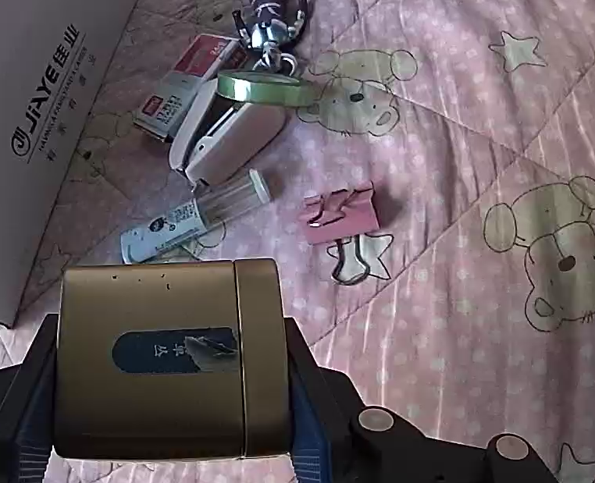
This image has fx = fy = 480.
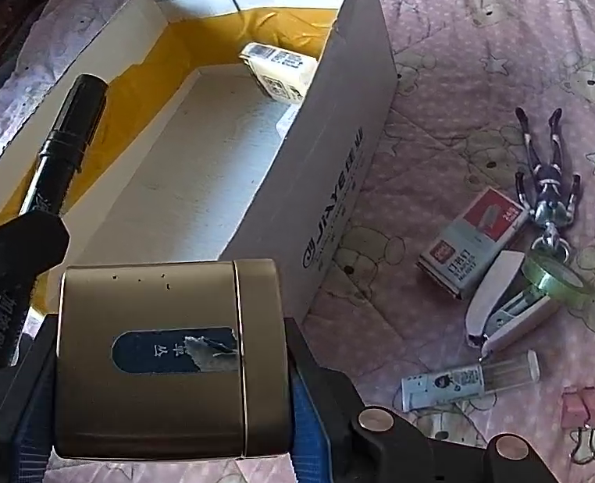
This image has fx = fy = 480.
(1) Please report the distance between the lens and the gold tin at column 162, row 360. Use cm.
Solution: approx. 9.7 cm
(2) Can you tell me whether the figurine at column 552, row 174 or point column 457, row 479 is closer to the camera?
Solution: point column 457, row 479
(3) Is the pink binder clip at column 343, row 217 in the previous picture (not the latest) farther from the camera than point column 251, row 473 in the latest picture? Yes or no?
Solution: no
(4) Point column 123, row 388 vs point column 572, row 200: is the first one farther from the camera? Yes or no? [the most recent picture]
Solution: no
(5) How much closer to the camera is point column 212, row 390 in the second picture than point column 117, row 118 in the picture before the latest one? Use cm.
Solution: 19.5 cm
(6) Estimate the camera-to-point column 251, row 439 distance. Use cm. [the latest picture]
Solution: approx. 9.3 cm
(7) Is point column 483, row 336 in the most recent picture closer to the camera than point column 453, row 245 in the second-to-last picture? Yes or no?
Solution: no
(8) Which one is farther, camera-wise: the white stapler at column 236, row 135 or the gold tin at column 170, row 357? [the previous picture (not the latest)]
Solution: the white stapler
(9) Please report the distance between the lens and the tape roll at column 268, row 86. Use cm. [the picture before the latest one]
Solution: approx. 21.1 cm
